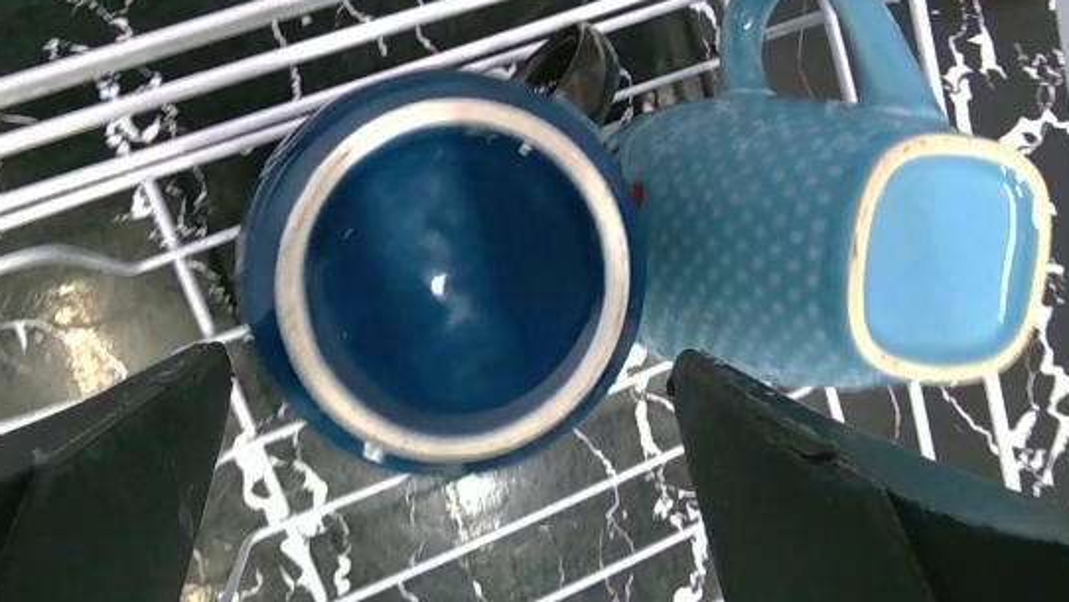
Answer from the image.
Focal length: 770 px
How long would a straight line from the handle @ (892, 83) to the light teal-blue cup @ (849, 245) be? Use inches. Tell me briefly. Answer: The Euclidean distance from the handle @ (892, 83) to the light teal-blue cup @ (849, 245) measures 1.8 inches.
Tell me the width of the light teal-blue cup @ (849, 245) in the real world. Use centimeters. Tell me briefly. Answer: The physical width of the light teal-blue cup @ (849, 245) comes out to 8.3 centimeters.
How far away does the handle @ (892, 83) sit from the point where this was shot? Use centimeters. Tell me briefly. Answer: Measured from the camera, the handle @ (892, 83) is 16.8 centimeters away.
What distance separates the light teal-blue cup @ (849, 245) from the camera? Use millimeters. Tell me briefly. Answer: Measured from the camera, the light teal-blue cup @ (849, 245) is 147 millimeters away.
